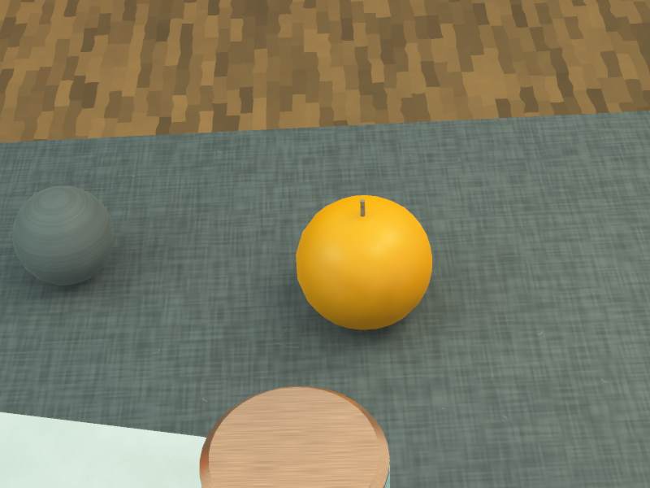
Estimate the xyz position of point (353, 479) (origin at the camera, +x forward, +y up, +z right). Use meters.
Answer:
(0.447, -0.089, 0.011)

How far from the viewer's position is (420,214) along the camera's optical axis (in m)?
0.722

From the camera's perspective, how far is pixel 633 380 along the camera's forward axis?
2.033 feet

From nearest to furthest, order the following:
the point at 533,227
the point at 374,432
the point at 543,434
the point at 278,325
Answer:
the point at 374,432 < the point at 543,434 < the point at 278,325 < the point at 533,227

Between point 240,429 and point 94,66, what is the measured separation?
209.0 centimetres

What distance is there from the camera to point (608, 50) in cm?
243.0

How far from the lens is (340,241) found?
0.612 metres

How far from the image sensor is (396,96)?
92.16 inches

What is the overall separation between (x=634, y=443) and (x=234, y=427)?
22.7 centimetres

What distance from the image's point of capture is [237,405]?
0.478 meters

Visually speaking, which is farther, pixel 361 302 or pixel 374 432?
pixel 361 302

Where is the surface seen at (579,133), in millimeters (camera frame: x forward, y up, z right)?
(774, 72, 166)

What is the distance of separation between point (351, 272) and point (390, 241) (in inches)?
1.01

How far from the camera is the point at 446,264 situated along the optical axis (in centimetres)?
68.9

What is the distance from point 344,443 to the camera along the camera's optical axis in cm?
46.0

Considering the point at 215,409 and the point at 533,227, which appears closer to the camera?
the point at 215,409

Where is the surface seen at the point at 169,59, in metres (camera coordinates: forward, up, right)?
(2.467, 0.383, -0.324)

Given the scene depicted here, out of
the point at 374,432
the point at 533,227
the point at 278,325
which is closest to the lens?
the point at 374,432

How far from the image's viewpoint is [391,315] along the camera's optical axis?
0.623 metres

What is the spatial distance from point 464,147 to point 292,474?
0.366m

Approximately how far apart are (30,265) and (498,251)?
268mm

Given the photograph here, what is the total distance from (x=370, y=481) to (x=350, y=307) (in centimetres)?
17.9
